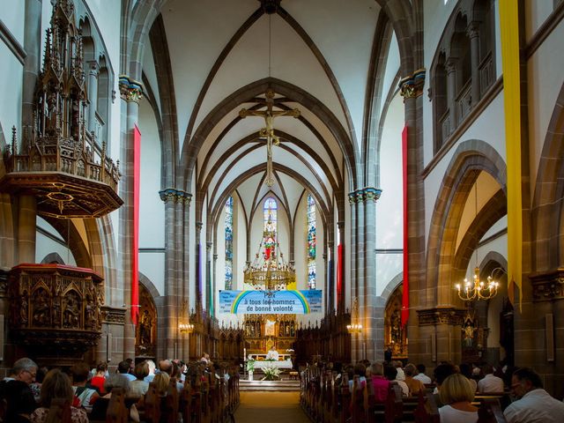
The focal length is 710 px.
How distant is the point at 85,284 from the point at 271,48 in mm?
15903

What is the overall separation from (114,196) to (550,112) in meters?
6.48

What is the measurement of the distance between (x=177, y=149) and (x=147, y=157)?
4.69ft

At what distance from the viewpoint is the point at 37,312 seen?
970cm

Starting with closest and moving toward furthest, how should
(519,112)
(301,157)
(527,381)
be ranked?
(527,381) < (519,112) < (301,157)

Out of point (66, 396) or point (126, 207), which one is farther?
point (126, 207)

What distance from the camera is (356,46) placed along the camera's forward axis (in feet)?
75.2

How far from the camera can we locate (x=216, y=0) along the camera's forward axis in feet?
71.1

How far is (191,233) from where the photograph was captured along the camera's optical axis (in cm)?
2856

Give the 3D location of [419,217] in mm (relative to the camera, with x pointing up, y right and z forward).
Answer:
(-129, 3104, 15992)

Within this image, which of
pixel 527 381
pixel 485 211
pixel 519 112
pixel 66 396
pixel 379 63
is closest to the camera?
pixel 66 396

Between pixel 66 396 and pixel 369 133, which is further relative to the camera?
pixel 369 133

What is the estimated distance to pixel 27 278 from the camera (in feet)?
31.4

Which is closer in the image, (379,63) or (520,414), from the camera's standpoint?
(520,414)

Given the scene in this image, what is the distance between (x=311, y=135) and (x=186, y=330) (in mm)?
10207

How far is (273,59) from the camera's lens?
2523 cm

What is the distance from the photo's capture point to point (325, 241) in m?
38.2

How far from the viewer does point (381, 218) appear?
83.0 ft

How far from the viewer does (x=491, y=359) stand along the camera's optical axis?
72.9 ft

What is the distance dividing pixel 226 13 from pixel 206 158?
881 cm

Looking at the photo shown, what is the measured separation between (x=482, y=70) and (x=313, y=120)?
16.3m

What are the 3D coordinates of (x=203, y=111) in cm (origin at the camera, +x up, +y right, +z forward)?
(364, -287, 2584)

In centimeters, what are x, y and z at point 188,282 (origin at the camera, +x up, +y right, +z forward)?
(-264, -349, 2642)
